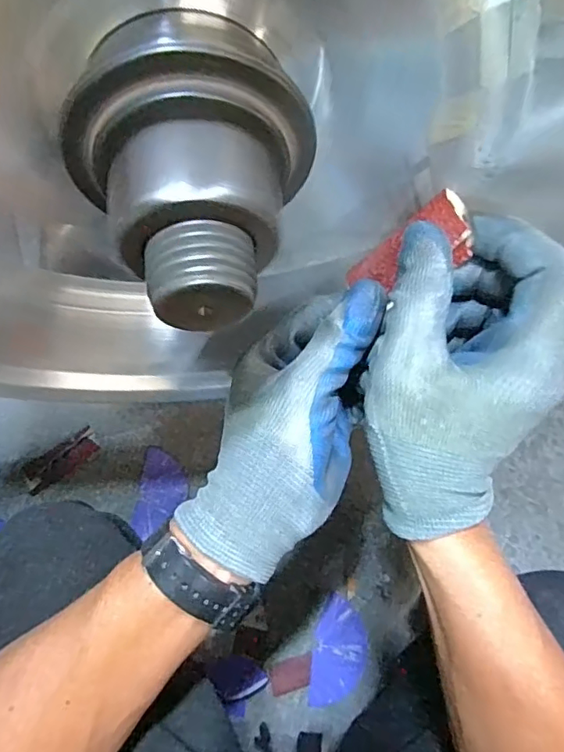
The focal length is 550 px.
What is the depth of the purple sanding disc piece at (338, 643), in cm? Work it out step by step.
Endpoints: (339, 593), (328, 706)
Physical span ≈ 15.5 cm
Span in the image = √((339 − 328)² + (706 − 593)²) = 114 px
Depth = focal length × physical span ÷ span in the image = 550 × 15.5 ÷ 114 = 74.8 cm
